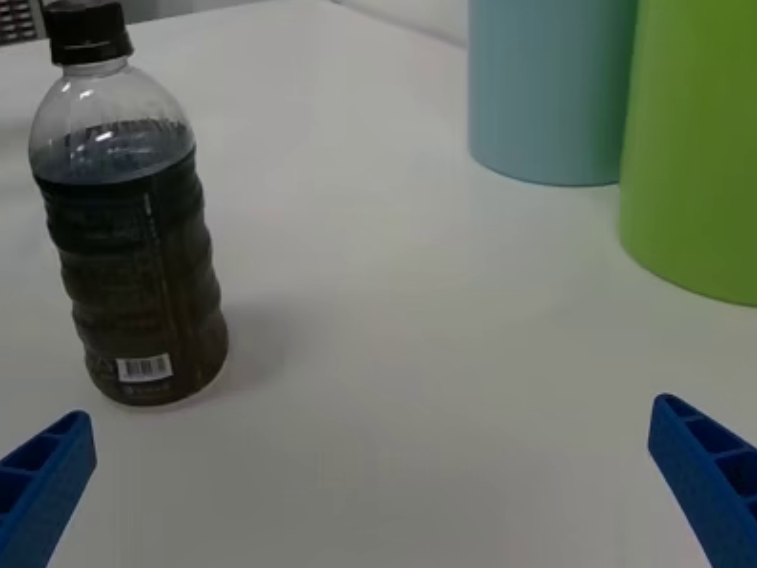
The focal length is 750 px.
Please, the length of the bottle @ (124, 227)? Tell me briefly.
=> In real life, the bottle @ (124, 227) is about 18.4 centimeters long.
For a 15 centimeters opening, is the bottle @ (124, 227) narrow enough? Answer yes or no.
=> Yes
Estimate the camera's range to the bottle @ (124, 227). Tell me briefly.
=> From the viewpoint of this photo, the bottle @ (124, 227) is 30.3 centimeters away.
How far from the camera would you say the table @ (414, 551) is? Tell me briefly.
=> The distance from the camera to the table @ (414, 551) is 27.8 centimeters.
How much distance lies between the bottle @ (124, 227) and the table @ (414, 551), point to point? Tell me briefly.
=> Going straight from the bottle @ (124, 227) to the table @ (414, 551) covers 16.9 centimeters.
